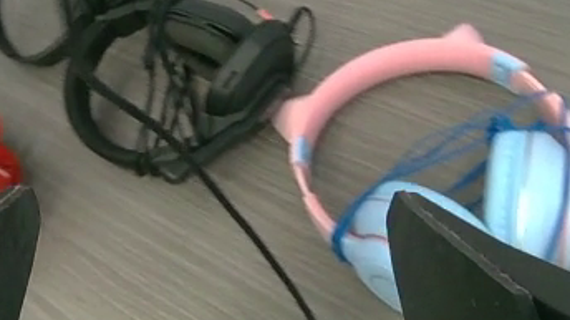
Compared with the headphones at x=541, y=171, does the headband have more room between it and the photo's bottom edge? yes
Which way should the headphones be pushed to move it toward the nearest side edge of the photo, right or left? right
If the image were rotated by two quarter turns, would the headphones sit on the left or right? left
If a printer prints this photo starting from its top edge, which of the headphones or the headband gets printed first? the headband
